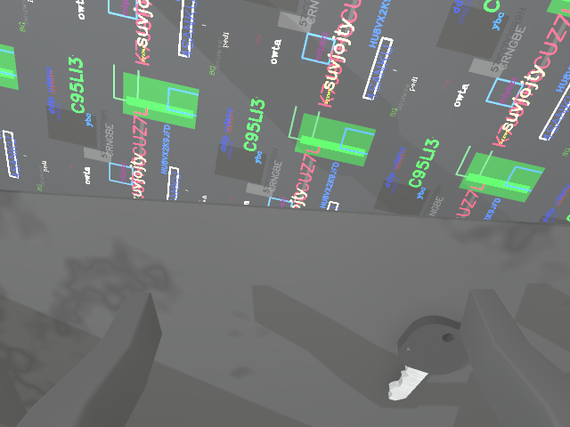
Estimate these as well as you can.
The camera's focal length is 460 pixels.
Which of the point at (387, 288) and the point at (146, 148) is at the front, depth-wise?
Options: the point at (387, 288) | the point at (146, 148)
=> the point at (387, 288)
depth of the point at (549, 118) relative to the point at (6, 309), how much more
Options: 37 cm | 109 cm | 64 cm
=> 64 cm
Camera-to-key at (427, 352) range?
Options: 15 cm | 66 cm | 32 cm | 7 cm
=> 15 cm
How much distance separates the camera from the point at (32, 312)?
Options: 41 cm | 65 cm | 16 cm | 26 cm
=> 16 cm
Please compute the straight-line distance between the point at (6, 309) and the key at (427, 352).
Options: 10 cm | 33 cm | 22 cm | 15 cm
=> 15 cm
